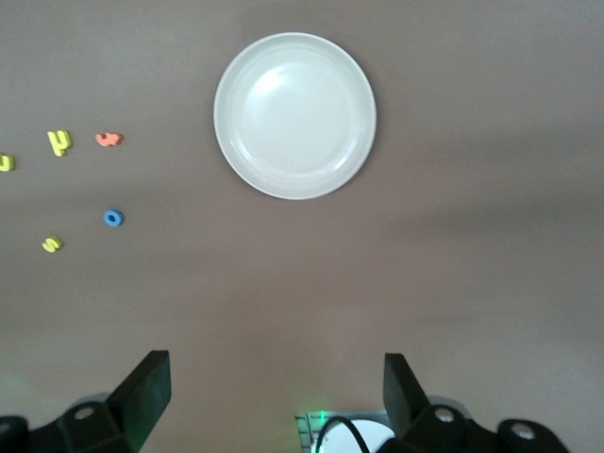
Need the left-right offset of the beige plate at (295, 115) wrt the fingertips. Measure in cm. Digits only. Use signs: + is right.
0.3

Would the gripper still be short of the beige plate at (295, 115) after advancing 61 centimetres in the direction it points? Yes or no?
no

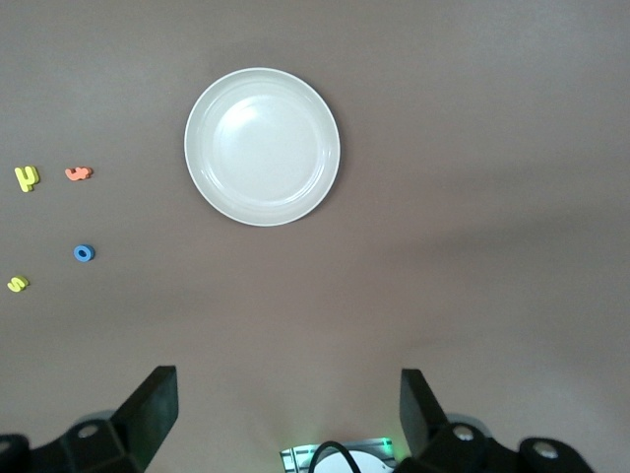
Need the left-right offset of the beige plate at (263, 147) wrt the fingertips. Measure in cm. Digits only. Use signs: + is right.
-5.7

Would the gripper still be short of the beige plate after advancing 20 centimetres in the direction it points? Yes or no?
yes

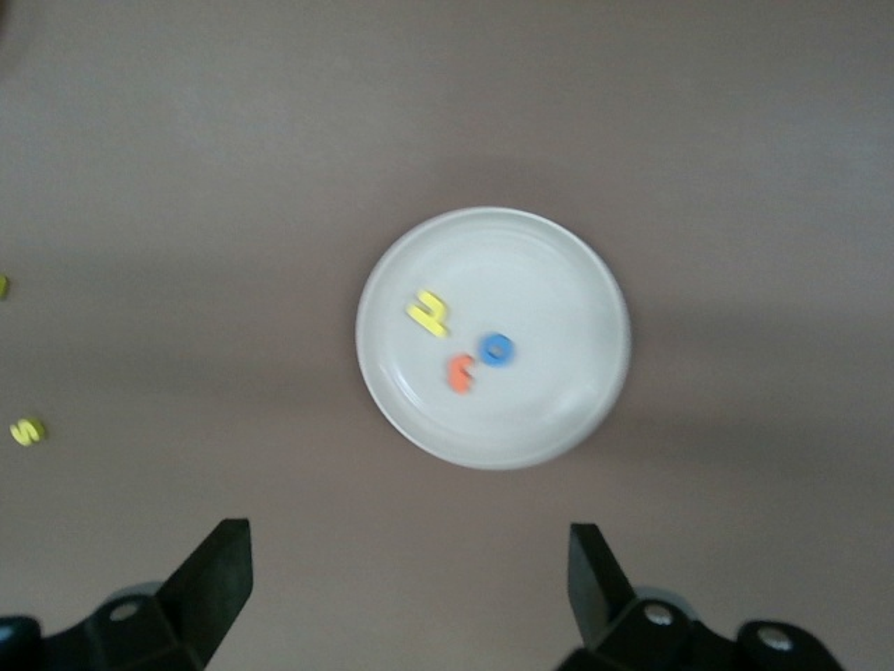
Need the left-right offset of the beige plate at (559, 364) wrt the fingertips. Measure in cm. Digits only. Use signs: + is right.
9.6

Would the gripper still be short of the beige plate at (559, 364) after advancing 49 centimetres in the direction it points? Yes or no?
no

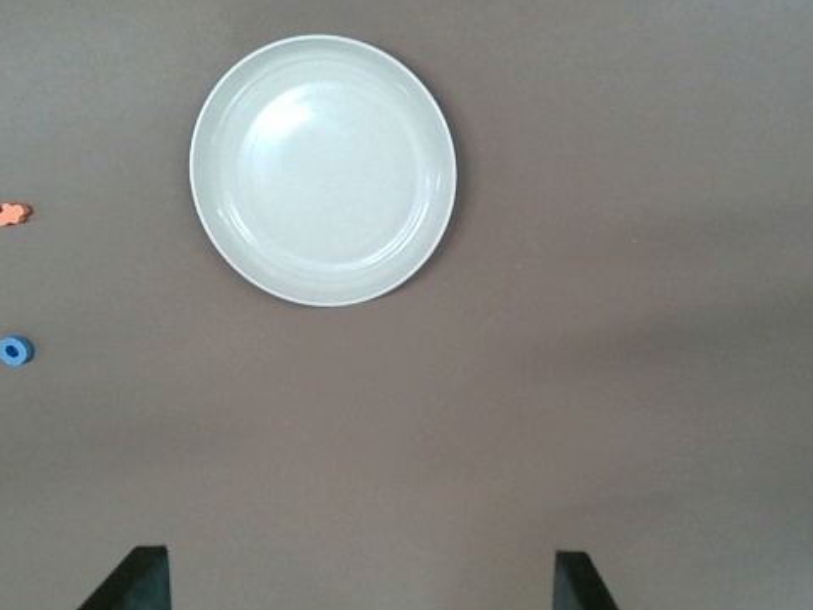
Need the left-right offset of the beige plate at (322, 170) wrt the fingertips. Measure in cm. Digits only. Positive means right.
-5.4

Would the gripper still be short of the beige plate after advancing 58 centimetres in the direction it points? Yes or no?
no

